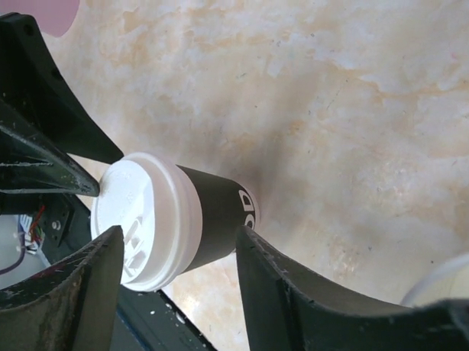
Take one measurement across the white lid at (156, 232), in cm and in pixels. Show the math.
True span ~ 8.2 cm
Edges: (113, 164), (181, 272)
Apparent span = sqrt((181 - 113)**2 + (272 - 164)**2) = 128 px
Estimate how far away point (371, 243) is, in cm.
22.5
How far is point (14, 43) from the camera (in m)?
0.22
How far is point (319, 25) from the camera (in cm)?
25.4
